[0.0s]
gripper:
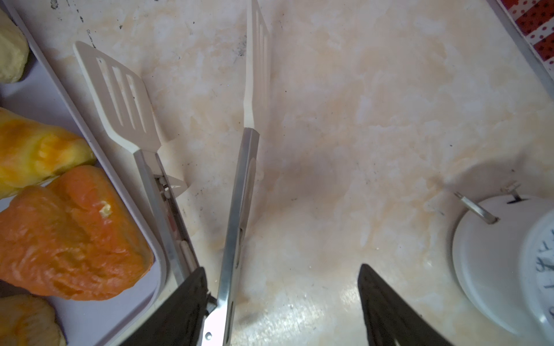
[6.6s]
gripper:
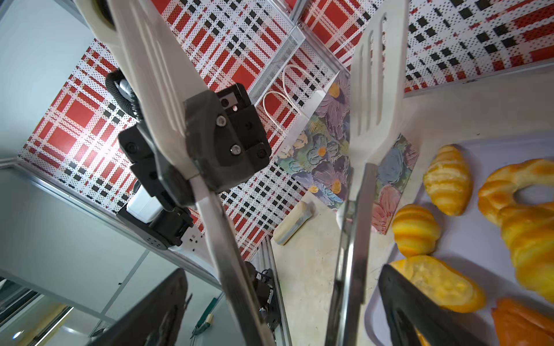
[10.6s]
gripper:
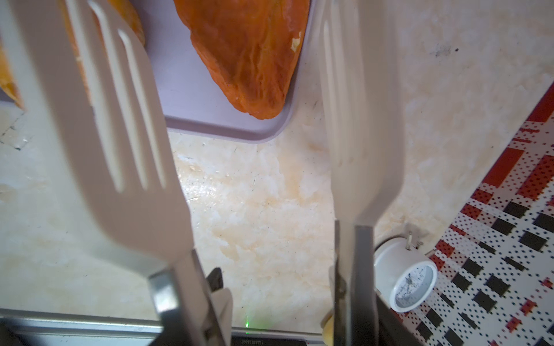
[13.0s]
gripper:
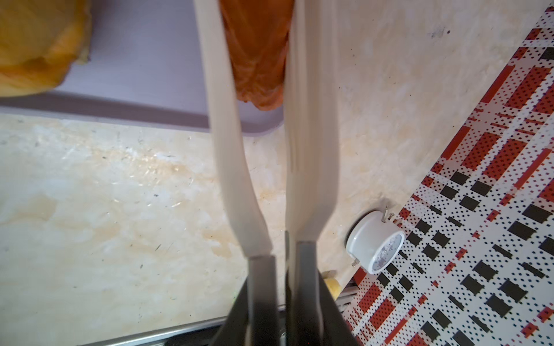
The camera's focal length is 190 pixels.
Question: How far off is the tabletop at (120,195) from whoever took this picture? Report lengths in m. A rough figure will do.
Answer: Roughly 0.13 metres.

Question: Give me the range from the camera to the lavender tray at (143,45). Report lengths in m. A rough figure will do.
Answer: Roughly 0.10 metres.

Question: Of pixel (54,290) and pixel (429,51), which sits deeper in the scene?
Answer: Pixel (429,51).

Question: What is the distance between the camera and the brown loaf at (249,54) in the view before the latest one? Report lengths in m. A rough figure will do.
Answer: Roughly 0.13 metres.

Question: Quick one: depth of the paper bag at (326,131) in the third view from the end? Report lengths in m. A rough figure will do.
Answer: Roughly 0.38 metres.

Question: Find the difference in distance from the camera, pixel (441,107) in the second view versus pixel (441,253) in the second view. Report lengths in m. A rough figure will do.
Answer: Roughly 0.18 metres.

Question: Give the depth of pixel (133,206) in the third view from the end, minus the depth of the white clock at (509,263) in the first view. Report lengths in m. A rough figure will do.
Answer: 0.27 metres.

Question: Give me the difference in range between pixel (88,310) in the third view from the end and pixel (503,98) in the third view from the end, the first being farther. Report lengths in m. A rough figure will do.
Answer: Roughly 0.46 metres.

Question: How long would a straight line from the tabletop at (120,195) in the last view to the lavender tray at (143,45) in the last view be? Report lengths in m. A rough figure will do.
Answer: Roughly 0.09 metres.

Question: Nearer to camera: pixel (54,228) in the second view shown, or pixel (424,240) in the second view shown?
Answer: Pixel (424,240) in the second view shown.

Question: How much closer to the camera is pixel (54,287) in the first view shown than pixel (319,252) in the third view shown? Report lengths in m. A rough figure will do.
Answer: 0.12 metres.

